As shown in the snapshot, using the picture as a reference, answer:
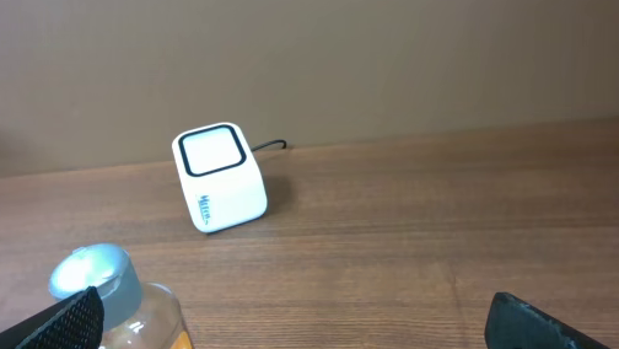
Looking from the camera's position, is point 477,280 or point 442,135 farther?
point 442,135

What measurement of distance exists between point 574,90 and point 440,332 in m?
0.441

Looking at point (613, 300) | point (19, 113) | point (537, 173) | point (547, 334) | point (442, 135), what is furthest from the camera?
point (19, 113)

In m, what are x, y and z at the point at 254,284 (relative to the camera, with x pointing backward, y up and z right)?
(-0.374, -0.103, -0.052)

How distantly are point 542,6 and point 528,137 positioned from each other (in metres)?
0.169

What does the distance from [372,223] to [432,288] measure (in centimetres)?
10.8

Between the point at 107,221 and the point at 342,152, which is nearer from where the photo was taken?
the point at 107,221

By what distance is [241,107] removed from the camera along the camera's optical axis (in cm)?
60.9

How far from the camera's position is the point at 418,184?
486mm

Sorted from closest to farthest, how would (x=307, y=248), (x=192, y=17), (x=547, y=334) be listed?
(x=547, y=334) → (x=307, y=248) → (x=192, y=17)

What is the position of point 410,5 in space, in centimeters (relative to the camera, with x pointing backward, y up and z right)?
(-52.0, 22.2, 13.2)

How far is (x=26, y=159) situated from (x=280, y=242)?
0.551m

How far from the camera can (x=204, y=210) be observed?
444mm

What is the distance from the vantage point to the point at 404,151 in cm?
57.1

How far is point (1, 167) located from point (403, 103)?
28.15 inches

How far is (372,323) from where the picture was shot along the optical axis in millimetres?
317

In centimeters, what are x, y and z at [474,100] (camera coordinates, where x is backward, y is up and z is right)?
(-57.7, 10.7, 23.6)

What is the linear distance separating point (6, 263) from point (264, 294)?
33.4 centimetres

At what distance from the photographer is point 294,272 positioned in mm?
381

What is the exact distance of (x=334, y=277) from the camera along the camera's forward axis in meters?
0.368

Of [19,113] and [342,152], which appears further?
[19,113]

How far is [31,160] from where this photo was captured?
0.687m

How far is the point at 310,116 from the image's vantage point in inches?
23.91
